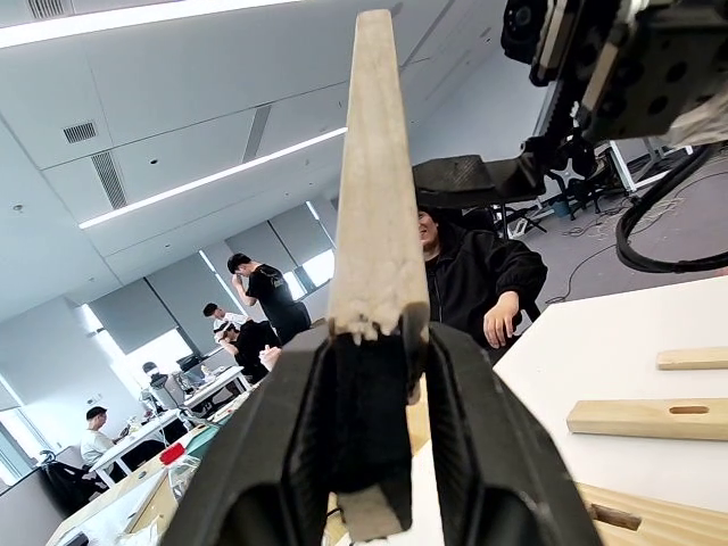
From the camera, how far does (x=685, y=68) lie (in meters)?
0.115

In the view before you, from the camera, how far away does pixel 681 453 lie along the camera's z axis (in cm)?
29.8

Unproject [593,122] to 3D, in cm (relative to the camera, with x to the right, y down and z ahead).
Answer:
(8.4, -6.9, 13.4)

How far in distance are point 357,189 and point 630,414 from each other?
0.389 m

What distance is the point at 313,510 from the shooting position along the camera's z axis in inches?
2.47

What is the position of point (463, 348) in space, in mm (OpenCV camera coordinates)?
(19, 11, 76)

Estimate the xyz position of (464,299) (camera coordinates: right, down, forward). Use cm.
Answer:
(27.6, -0.2, 106.8)

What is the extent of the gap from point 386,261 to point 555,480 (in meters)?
0.051

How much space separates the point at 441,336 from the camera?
8.2cm

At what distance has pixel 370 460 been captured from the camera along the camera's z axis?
3.08 inches

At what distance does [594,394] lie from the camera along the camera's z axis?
424mm

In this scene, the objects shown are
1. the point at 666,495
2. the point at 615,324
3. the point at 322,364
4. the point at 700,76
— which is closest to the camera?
the point at 322,364

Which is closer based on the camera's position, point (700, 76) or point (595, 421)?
point (700, 76)

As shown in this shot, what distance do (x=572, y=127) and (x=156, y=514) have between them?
125.6 cm

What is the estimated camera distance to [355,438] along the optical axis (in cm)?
7.6

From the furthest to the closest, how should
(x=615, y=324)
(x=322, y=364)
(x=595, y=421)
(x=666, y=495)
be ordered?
(x=615, y=324), (x=595, y=421), (x=666, y=495), (x=322, y=364)

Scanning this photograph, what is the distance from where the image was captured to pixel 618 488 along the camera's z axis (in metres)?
0.304

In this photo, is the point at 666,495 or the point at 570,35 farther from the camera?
the point at 666,495

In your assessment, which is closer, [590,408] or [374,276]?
[374,276]

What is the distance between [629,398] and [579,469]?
109 mm

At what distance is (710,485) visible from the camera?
0.262 metres

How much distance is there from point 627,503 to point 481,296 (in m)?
0.815

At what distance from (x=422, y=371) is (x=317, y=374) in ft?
0.087
